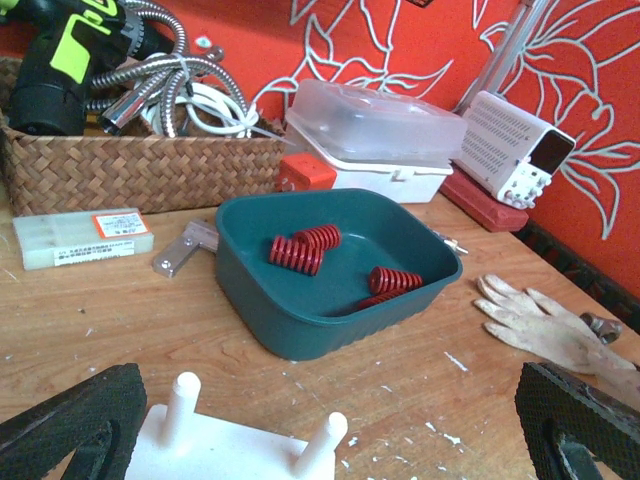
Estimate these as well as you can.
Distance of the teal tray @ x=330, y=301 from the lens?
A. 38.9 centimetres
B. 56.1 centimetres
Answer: A.
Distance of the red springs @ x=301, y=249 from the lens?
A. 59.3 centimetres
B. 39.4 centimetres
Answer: B.
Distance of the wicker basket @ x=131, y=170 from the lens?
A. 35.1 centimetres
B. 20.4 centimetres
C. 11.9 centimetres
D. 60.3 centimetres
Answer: A.
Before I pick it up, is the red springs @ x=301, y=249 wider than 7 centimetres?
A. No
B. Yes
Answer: A.
